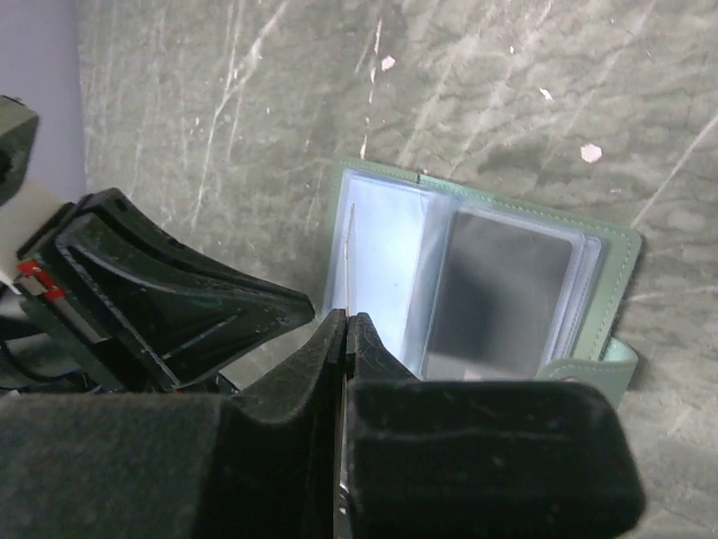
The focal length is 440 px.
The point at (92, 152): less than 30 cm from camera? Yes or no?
No.
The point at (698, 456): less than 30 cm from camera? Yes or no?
Yes.
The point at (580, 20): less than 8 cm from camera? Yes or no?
No.
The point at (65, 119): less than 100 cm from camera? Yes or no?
Yes.
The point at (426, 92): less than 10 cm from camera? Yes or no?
No.
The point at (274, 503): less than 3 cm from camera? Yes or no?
No.
